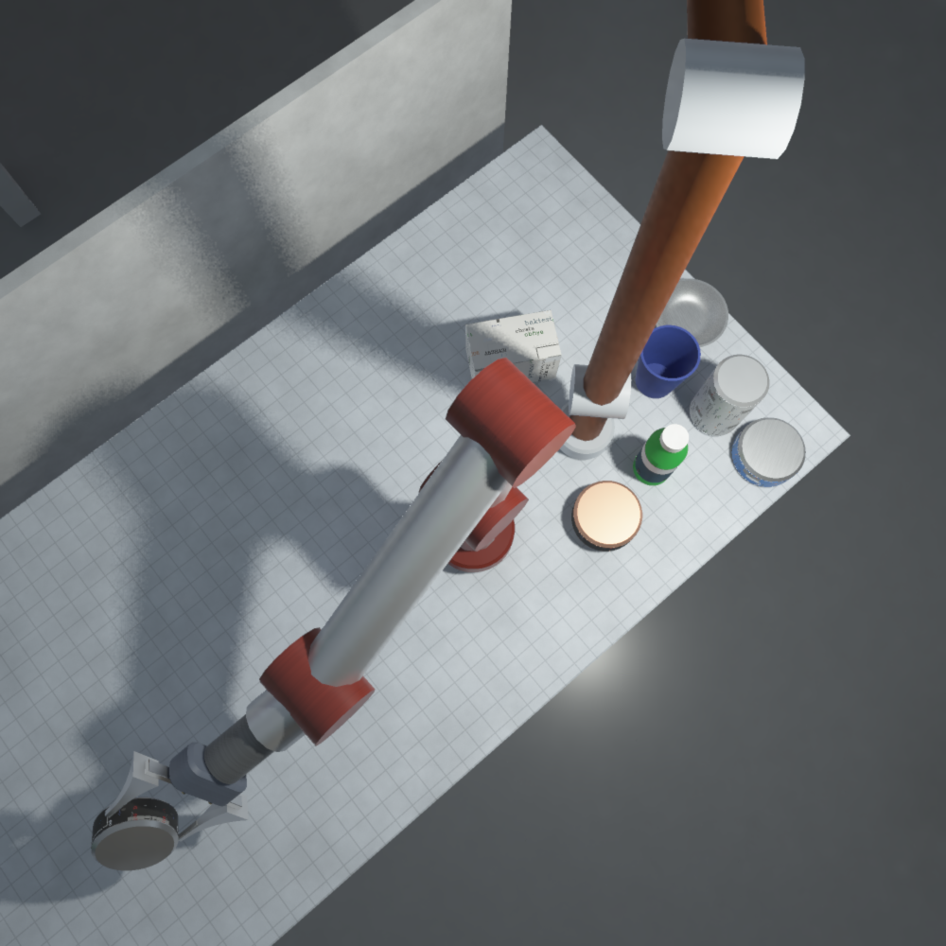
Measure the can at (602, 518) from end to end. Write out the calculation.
True span: about 8.9 cm
Edge pixels: (581, 540), (631, 490)
Apparent span = sqrt((631 - 581)^2 + (540 - 490)^2) = 71 px
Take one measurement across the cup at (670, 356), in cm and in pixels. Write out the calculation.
True span: about 9.5 cm
Edge pixels: (650, 397), (684, 329)
Apparent span = sqrt((684 - 650)^2 + (397 - 329)^2) = 76 px
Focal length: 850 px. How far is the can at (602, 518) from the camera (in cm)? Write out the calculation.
Distance = focal length * true span / apparent span = 850 * 8.9 / 71 = 106.5 cm
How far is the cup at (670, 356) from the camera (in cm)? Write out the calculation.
Distance = focal length * true span / apparent span = 850 * 9.5 / 76 = 106.2 cm
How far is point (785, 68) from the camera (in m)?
0.44
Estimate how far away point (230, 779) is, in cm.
85.4
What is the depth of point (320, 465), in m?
1.09
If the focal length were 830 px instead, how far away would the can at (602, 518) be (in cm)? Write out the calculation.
Distance = focal length * true span / apparent span = 830 * 8.9 / 71 = 104.0 cm
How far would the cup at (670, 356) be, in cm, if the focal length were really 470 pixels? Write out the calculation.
Distance = focal length * true span / apparent span = 470 * 9.5 / 76 = 58.8 cm
